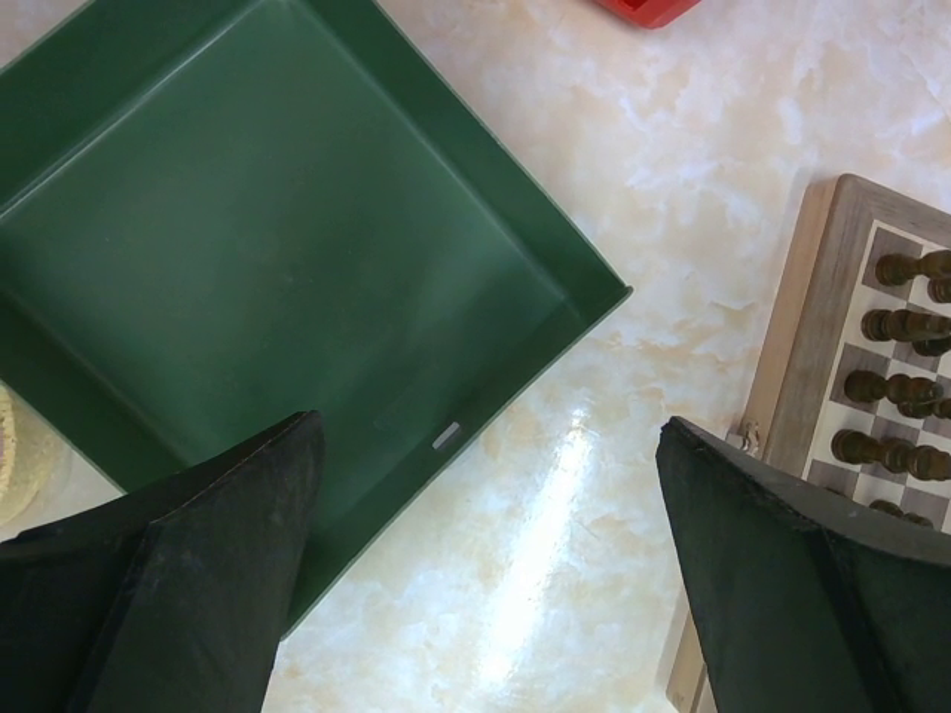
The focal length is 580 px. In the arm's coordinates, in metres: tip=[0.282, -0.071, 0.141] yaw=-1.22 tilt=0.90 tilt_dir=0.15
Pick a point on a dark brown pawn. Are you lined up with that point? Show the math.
Dark brown pawn: pixel (893, 268)
Spot straight below the gripper: (424, 399)
Offset right in the image ≈ 0.232 m
Offset up in the image ≈ 0.064 m
Image right, in the arm's axes = (cos(yaw), sin(yaw)) = (cos(-1.22), sin(-1.22)) = (0.344, -0.939)
Image up, in the arm's axes = (-sin(yaw), cos(yaw)) = (0.939, 0.344)
Move = offset right × image right + offset up × image up = 0.232 × (0.344, -0.939) + 0.064 × (0.939, 0.344) = (0.140, -0.196) m
Goal = tip + move = (0.282, -0.071) + (0.140, -0.196) = (0.422, -0.267) m
Length of the move = √(0.140² + (-0.196)²) = 0.241 m
Lined up (within 0.02 m)? 0.241 ≥ 0.02, so no
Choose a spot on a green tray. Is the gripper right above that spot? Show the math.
Green tray: pixel (262, 223)
Spot straight below the gripper: (424, 399)
Offset right in the image ≈ -0.071 m
Offset up in the image ≈ 0.078 m
Image right, in the arm's axes = (cos(yaw), sin(yaw)) = (cos(-1.22), sin(-1.22)) = (0.344, -0.939)
Image up, in the arm's axes = (-sin(yaw), cos(yaw)) = (0.939, 0.344)
Move = offset right × image right + offset up × image up = -0.071 × (0.344, -0.939) + 0.078 × (0.939, 0.344) = (0.049, 0.094) m
Goal = tip + move = (0.282, -0.071) + (0.049, 0.094) = (0.331, 0.023) m
Length of the move = √(0.049² + 0.094²) = 0.106 m
Lined up (within 0.02 m)? 0.106 ≥ 0.02, so no
